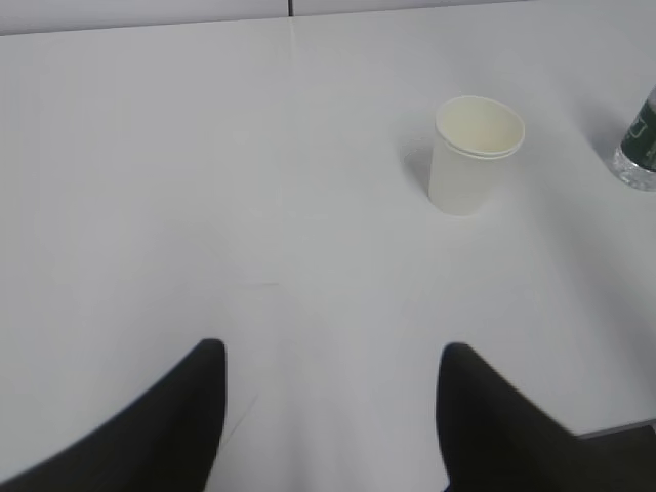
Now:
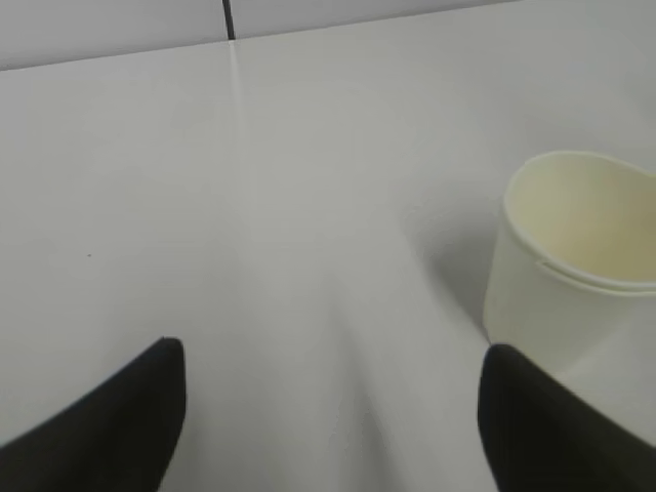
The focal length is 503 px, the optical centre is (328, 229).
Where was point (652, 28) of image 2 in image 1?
[589, 26]
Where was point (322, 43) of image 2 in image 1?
[353, 23]
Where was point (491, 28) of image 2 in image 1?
[474, 19]
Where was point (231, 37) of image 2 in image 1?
[290, 14]
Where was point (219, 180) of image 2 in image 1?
[285, 109]
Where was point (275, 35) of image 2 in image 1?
[321, 15]
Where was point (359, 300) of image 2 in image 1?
[363, 177]
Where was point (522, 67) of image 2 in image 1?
[488, 49]
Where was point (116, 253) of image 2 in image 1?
[228, 144]
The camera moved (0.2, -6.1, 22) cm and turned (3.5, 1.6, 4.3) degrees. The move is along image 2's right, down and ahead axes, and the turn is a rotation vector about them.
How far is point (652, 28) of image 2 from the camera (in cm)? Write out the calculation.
Same point in image 1: (589, 26)
Lens distortion: small
With the camera's turn undone = (589, 26) rotated by (-3.5, -1.6, -4.3) degrees = (552, 46)
Parallax in x = 552 - 652 = -100 px
Pixels from centre = 552 - 328 = 224 px
Depth = (focal length × move right - pixels from centre × move ahead) / parallax = (503 × 0.2 - 224 × 22) / (-100) = (100.6 - 4928) / (-100) = -4827.4 / (-100) = 48.3 cm
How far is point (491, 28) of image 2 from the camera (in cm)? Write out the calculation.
Same point in image 1: (474, 19)
Lens distortion: small
With the camera's turn undone = (474, 19) rotated by (-3.5, -1.6, -4.3) degrees = (441, 46)
Parallax in x = 441 - 491 = -50 px
Pixels from centre = 441 - 328 = 113 px
Depth = (focal length × move right - pixels from centre × move ahead) / parallax = (503 × 0.2 - 113 × 22) / (-50) = (100.6 - 2486) / (-50) = -2385.4 / (-50) = 47.7 cm
